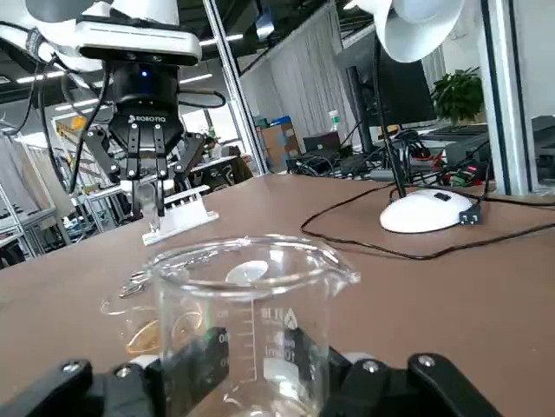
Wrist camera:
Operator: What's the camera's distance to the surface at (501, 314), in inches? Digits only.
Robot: 11.4
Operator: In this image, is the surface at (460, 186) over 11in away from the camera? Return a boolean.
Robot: true
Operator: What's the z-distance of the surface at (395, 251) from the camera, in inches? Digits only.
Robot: 18.1
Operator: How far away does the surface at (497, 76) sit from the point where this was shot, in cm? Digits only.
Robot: 45.2
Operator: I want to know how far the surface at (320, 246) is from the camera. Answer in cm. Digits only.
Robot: 17.2
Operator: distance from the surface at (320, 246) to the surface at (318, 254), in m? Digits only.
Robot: 0.006
